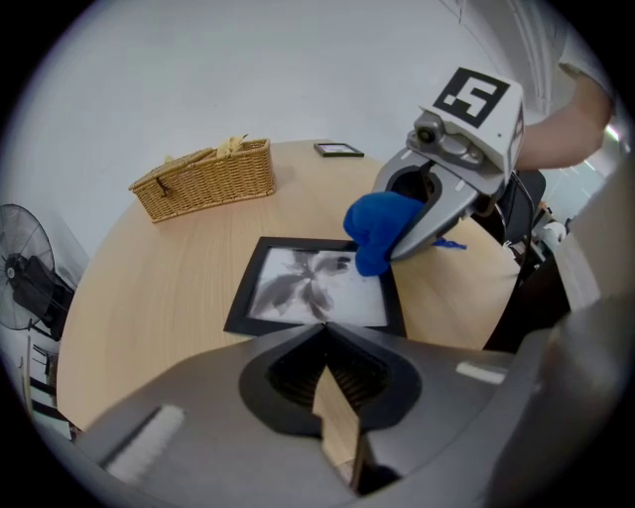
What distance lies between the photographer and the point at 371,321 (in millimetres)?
121

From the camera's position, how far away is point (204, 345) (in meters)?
0.11

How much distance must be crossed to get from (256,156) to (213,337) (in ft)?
0.87

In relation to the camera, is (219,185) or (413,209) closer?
(413,209)

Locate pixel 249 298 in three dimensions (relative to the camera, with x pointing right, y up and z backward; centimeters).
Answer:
(-6.7, -4.3, -13.3)

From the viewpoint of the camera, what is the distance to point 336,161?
43.1 centimetres

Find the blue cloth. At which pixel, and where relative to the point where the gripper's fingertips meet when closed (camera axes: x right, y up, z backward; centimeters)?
(380,227), offset (4.1, 7.4, -0.3)

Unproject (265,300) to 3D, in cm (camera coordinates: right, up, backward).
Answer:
(-5.1, -4.4, -13.3)

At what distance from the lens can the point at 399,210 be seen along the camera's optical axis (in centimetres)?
11.8

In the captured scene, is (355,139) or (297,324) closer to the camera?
(297,324)

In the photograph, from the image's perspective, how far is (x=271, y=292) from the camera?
0.14m

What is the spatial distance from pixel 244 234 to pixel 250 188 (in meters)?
0.11

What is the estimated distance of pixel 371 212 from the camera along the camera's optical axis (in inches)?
4.52

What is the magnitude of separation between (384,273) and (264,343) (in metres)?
0.13

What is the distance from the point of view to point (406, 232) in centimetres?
12.4

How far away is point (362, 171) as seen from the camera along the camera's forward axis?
1.236 ft

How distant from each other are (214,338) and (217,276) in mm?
73

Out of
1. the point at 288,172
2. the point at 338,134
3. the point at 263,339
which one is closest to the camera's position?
the point at 263,339

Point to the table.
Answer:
[179, 278]
